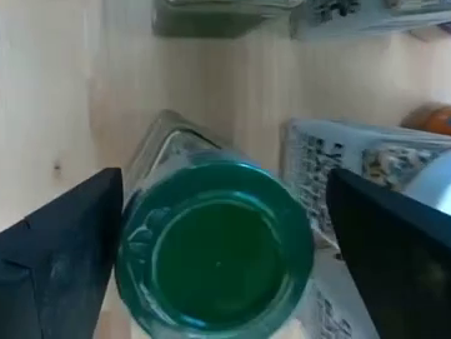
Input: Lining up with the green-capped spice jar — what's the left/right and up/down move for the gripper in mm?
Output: 5 mm left and 1 mm down.
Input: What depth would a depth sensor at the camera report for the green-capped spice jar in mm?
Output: 84 mm.
